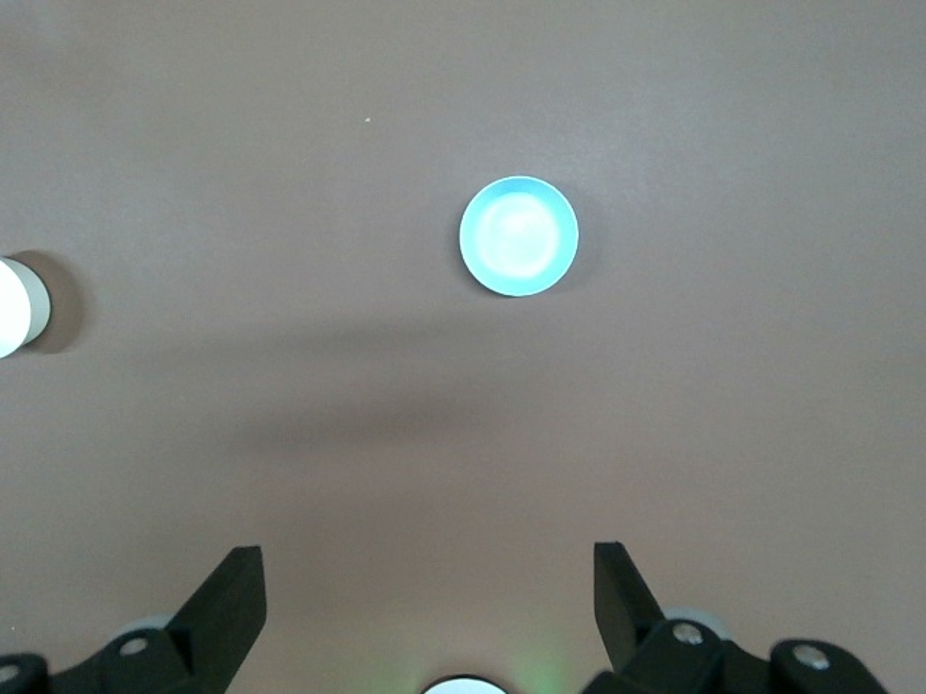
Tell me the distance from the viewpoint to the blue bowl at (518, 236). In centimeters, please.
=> 60 cm
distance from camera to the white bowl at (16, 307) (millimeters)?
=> 580 mm
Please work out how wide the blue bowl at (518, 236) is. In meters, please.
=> 0.12 m
